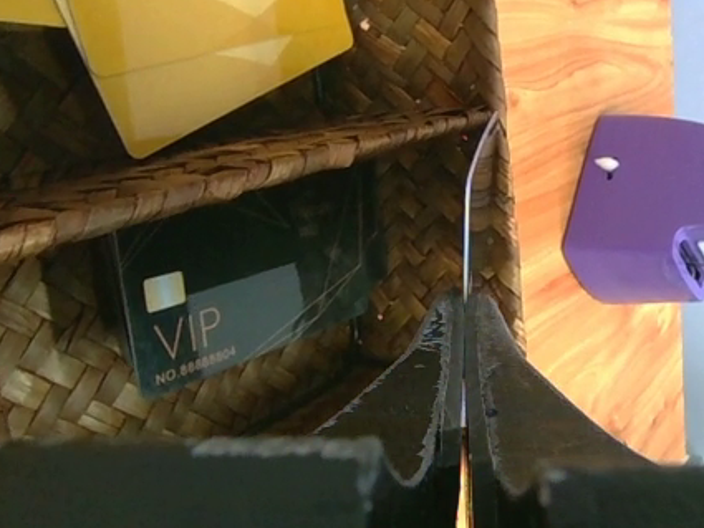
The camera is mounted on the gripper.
depth of the spot at [429, 78]
(A) 22.7 cm (B) 43.3 cm (C) 82.7 cm
Answer: (A) 22.7 cm
How far is the spot at [95, 429] from where the picture was taken?
(A) 6.6 cm (B) 21.1 cm (C) 14.3 cm (D) 9.7 cm
Answer: (B) 21.1 cm
how far is it the spot at [95, 429] to the spot at [22, 33]
(A) 5.1 cm (B) 10.5 cm
Answer: (B) 10.5 cm
